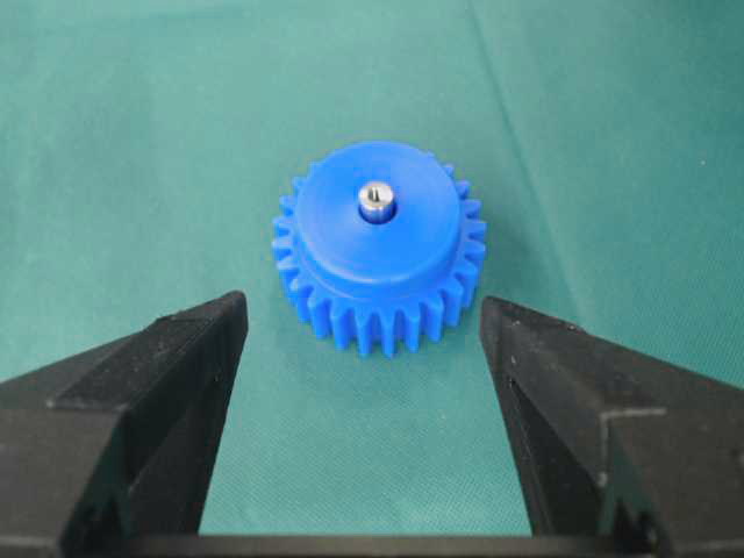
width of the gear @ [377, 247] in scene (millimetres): 78
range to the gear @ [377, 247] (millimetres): 259
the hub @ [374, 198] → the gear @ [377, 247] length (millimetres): 19
